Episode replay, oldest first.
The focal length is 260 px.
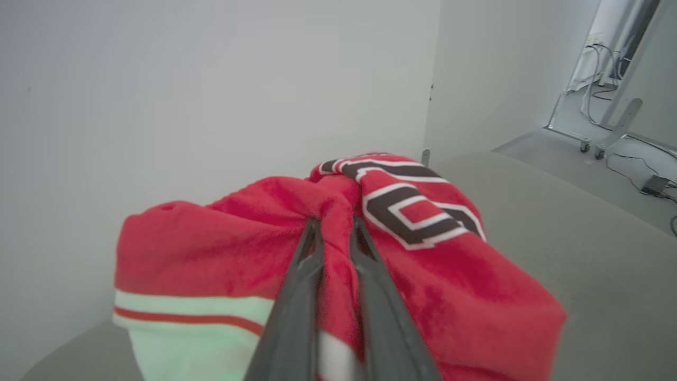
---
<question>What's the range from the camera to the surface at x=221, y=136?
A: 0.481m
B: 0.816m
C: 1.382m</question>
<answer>A</answer>
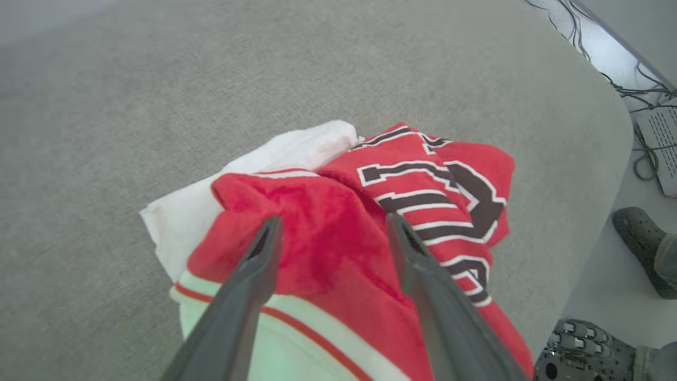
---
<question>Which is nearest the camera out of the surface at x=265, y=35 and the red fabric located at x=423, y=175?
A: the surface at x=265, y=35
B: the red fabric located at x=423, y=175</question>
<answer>B</answer>
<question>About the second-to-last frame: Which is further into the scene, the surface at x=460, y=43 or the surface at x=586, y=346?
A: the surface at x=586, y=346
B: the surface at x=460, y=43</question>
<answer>B</answer>
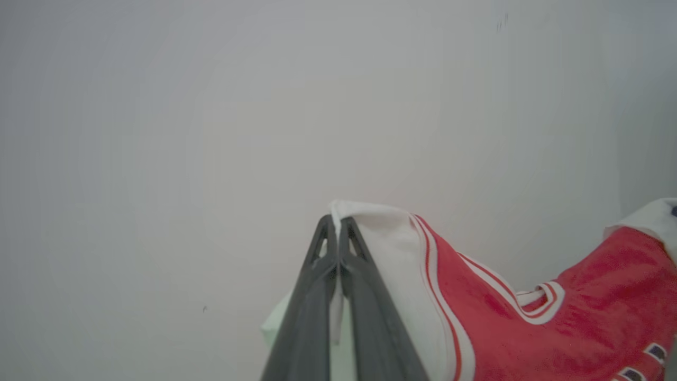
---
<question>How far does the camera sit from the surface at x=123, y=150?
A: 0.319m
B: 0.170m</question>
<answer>A</answer>
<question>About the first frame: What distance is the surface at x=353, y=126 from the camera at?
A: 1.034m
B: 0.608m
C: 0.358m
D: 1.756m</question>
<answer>B</answer>
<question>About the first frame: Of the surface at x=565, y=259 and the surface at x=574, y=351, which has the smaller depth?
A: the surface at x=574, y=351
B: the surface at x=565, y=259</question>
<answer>A</answer>
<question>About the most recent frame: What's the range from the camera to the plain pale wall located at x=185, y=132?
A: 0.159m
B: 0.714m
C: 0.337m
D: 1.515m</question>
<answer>C</answer>
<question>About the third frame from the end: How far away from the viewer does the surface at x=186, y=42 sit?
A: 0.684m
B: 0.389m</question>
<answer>B</answer>
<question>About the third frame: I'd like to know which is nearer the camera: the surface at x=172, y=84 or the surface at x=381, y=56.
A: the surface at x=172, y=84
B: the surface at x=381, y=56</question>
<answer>A</answer>
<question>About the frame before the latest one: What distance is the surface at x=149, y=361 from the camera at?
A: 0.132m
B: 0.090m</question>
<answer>A</answer>
